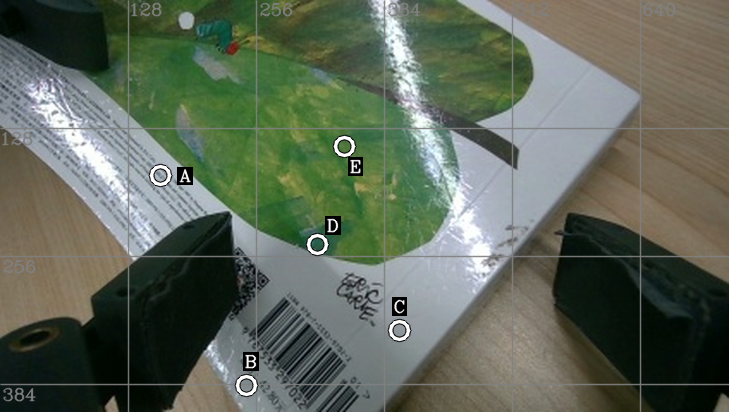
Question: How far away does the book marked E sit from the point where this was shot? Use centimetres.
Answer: It's about 9.6 cm away.

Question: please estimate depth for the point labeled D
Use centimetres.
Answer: Somewhere near 8.8 cm.

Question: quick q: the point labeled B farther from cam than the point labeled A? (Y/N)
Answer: N.

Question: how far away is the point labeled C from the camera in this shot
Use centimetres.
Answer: About 7.8 cm.

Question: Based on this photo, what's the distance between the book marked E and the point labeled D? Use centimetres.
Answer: Roughly 2.6 cm in a straight line.

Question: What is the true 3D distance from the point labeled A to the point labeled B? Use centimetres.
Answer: It's about 6.0 cm.

